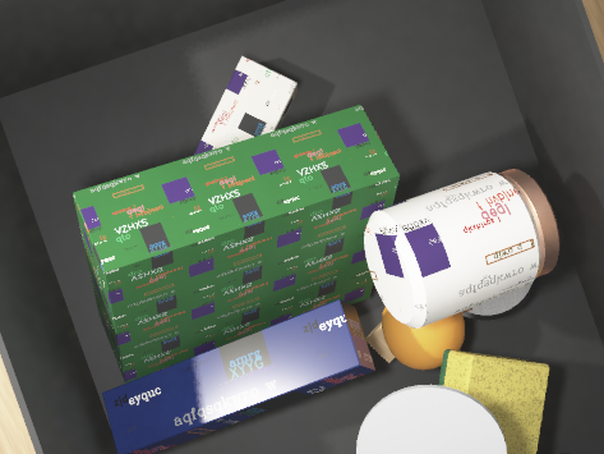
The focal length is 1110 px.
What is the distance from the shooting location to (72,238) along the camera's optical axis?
0.883 m

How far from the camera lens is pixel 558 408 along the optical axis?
2.880 ft

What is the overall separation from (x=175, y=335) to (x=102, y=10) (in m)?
0.225

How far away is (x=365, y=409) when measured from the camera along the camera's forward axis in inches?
34.52

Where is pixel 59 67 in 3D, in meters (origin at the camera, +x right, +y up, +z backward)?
(-0.184, 0.121, -0.861)

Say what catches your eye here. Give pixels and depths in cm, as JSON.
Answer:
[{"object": "box", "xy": [238, 380], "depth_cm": 77.1}]

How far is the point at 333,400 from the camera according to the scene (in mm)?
877

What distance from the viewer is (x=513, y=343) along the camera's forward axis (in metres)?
0.881

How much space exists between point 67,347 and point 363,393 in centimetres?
23.2

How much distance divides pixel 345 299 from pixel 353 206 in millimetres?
137

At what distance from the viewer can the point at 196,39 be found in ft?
2.933

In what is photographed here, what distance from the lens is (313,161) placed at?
2.346 ft

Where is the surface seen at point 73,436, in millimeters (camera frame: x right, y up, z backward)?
(-153, -141, -746)

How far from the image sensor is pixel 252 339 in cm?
77.4
